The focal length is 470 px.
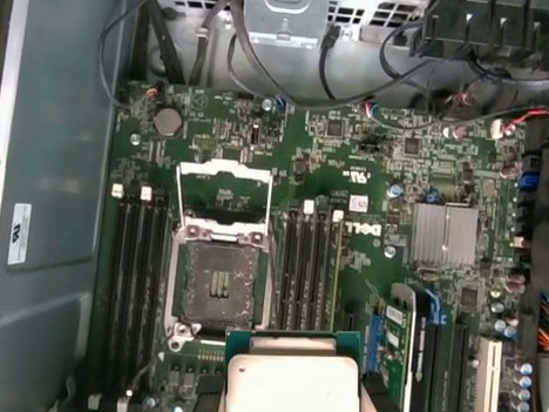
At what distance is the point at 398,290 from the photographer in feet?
1.003

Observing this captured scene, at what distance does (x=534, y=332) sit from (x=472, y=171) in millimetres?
119

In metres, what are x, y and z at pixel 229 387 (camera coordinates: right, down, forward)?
(-0.014, 0.058, 0.147)

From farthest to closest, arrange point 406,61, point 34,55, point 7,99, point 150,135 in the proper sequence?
point 406,61 → point 150,135 → point 34,55 → point 7,99

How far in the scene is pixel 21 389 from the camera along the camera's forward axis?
0.250 metres

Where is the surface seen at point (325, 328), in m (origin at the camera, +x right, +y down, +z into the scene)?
(0.036, 0.087, 0.333)

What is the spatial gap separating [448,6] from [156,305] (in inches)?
10.79

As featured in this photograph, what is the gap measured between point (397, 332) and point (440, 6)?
19.7 centimetres

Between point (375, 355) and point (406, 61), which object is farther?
point (406, 61)

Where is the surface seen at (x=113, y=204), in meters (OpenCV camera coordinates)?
(-0.118, -0.001, 0.337)

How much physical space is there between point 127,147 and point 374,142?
0.601 ft

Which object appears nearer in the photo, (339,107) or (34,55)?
(34,55)

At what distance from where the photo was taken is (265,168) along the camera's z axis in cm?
34.4

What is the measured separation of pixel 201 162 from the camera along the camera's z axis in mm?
343

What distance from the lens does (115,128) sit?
343mm

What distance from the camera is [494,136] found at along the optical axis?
34.8 cm

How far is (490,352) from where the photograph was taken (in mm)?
325

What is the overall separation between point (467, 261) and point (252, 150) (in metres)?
0.174

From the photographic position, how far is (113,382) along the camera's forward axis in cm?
33.1

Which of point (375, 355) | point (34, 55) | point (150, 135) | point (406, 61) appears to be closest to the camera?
point (34, 55)

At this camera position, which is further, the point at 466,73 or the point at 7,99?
the point at 466,73

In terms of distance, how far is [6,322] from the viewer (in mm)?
226

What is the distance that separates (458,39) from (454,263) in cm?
15.3
